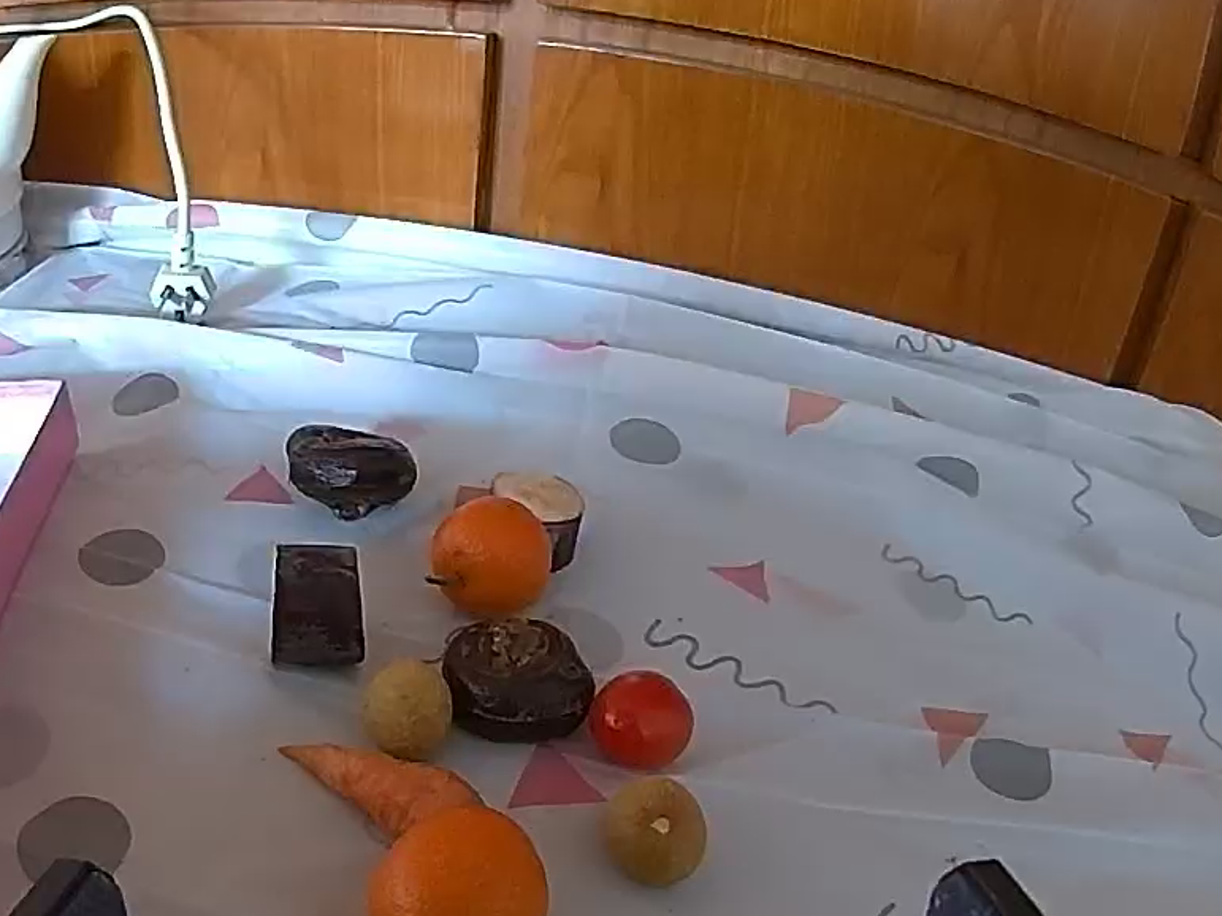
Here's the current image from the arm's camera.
To crop this photo so the carrot stays in but the red tomato at 639,717 is cut off, which side should I trim from, left or right?
right
Would it be wrong to deny that the red tomato at 639,717 is to the right of the carrot, from the camera's perspective?
yes
